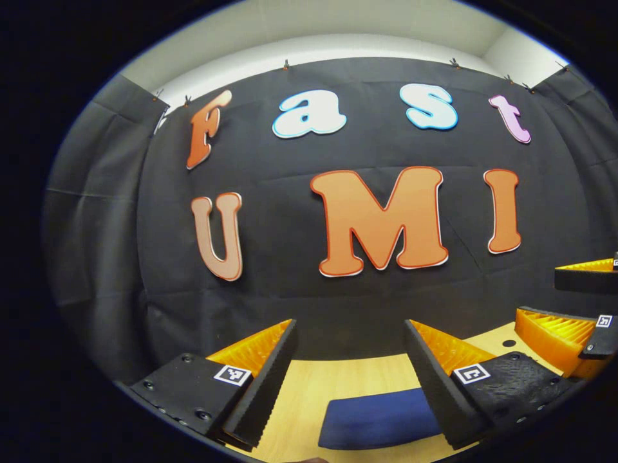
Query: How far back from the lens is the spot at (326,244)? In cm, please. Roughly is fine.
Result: 54
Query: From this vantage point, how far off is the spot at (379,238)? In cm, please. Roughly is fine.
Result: 49
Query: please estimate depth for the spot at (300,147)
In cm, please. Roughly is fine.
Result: 52
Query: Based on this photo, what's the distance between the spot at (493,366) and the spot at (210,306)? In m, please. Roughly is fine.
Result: 0.81
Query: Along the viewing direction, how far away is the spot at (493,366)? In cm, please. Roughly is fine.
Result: 4
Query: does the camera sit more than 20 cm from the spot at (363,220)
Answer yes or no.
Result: Yes
